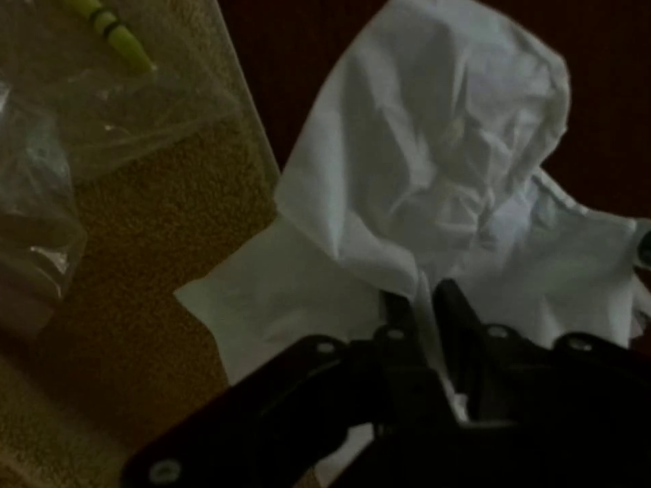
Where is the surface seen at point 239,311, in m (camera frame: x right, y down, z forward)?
(-0.030, 0.024, 0.174)

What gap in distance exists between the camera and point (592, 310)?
17.3 centimetres

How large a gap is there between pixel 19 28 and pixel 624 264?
0.773ft

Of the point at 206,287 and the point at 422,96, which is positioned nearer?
the point at 422,96

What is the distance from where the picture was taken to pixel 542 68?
15.9 cm

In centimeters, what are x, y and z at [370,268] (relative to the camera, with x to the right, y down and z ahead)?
(1.4, 0.8, 15.1)

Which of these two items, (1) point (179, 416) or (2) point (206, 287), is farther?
(1) point (179, 416)

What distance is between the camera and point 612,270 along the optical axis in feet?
0.59

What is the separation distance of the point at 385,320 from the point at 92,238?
0.12m

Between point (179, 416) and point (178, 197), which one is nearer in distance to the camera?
point (178, 197)

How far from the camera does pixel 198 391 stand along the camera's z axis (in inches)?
8.39

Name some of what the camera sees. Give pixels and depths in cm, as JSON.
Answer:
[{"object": "towel", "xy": [165, 224], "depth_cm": 19.5}, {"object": "napkin", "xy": [437, 136], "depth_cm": 15.6}]

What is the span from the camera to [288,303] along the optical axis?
0.555ft

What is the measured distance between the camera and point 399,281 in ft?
0.50

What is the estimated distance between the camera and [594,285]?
0.576 feet

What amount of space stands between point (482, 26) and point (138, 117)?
0.12m

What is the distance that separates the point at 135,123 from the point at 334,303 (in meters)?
0.10

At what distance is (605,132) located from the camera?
0.19 m
